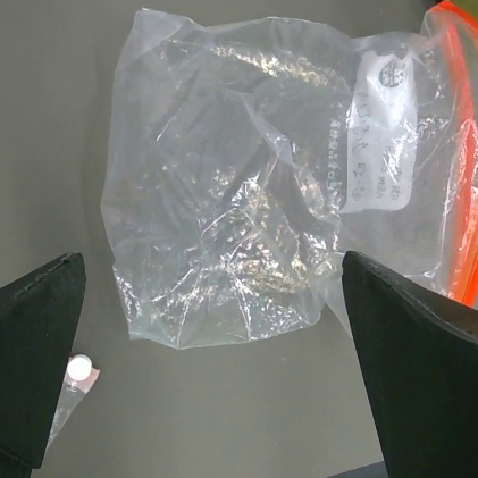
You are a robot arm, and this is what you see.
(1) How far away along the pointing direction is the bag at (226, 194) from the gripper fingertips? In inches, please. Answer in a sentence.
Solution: Along the tool axis, the bag at (226, 194) sits beyond the tool tip by 5.6 inches.
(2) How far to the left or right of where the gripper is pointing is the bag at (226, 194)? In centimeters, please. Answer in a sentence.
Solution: Compared with the fingertips, the bag at (226, 194) sits off to the side by 1.1 centimeters right.
